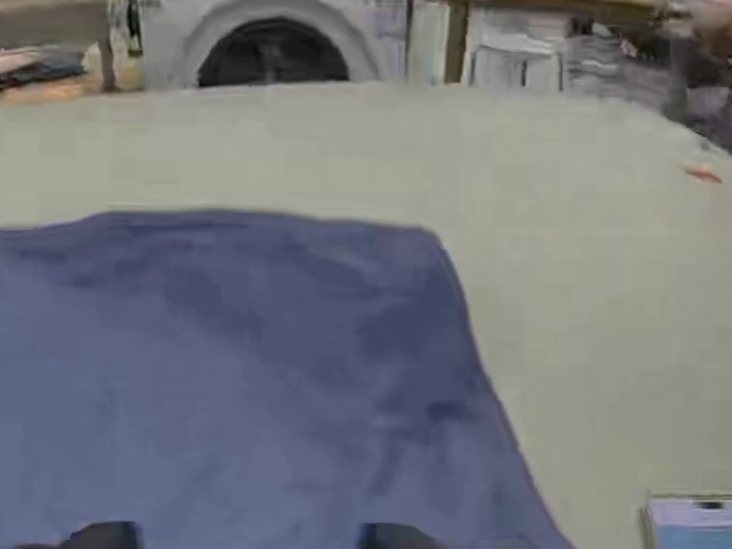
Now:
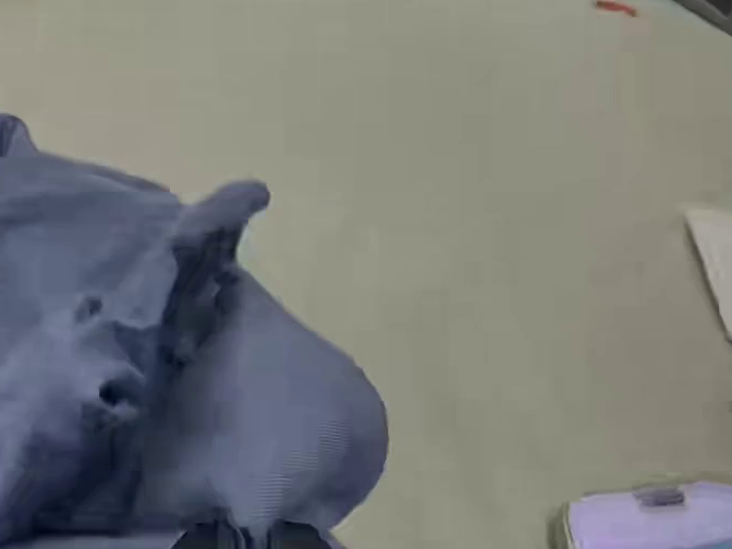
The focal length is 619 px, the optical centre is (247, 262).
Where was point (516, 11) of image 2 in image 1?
[624, 175]
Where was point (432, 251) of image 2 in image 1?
[564, 349]
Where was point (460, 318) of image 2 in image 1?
[582, 391]
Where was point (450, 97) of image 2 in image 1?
[574, 245]
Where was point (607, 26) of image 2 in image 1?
[695, 190]
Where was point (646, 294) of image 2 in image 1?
[704, 387]
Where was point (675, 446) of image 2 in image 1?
[717, 475]
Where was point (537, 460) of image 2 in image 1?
[630, 473]
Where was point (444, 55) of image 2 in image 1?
[569, 210]
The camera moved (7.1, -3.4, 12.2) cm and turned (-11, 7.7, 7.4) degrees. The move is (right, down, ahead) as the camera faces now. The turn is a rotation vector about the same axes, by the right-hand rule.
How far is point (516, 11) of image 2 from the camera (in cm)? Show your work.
In image 1: (624, 175)
Lens distortion: too large to triangulate
Depth ≈ 52.5 cm
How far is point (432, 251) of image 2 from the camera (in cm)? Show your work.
In image 1: (564, 349)
Lens distortion: too large to triangulate
Depth ≈ 25.9 cm
